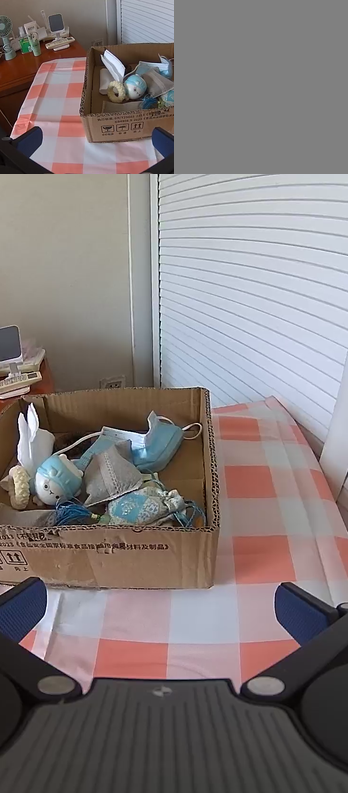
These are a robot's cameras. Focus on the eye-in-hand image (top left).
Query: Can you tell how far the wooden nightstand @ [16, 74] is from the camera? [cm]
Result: 63.7
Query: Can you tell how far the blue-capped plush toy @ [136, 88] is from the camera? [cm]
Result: 32.1
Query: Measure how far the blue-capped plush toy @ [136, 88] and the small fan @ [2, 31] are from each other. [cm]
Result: 66.5
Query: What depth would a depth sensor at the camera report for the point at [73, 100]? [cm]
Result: 39.8
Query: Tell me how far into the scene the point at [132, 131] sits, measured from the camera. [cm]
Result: 27.2
